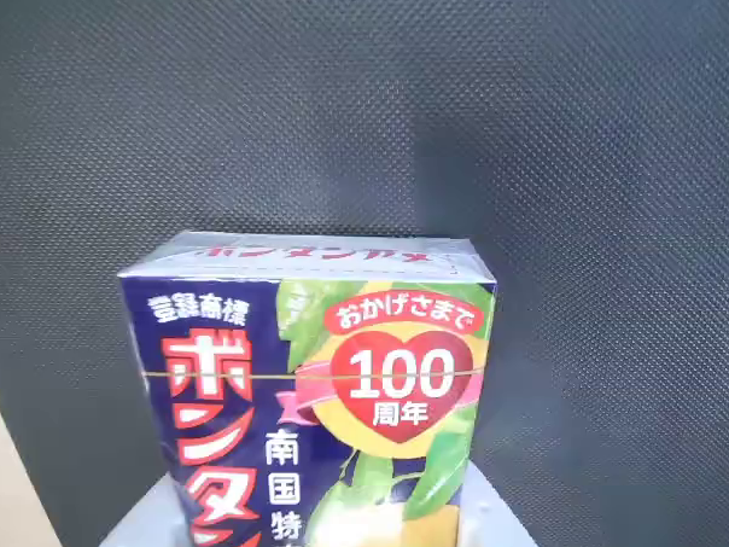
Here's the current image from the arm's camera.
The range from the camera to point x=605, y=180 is 10.9cm.
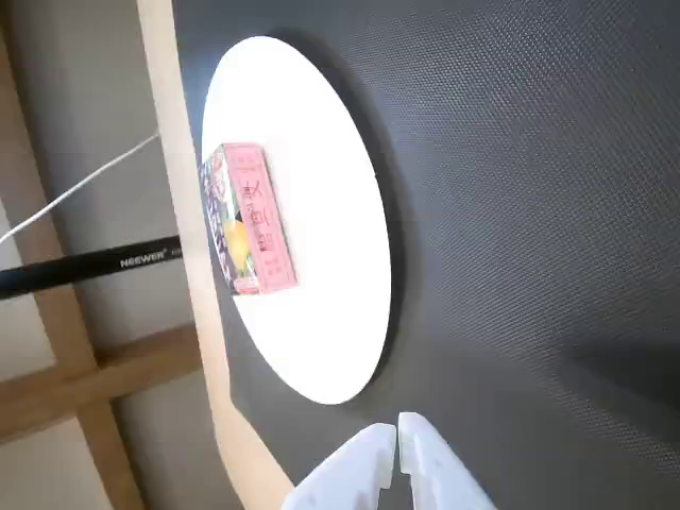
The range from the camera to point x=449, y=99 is 14.4cm.
